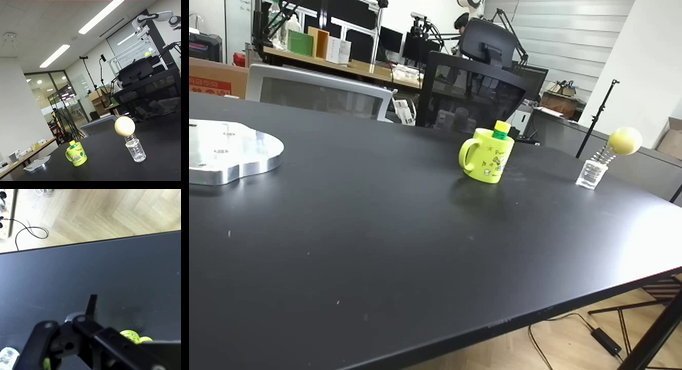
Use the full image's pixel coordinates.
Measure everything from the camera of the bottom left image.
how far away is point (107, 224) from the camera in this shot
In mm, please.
1285

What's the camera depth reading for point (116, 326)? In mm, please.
581

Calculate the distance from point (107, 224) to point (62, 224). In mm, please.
305

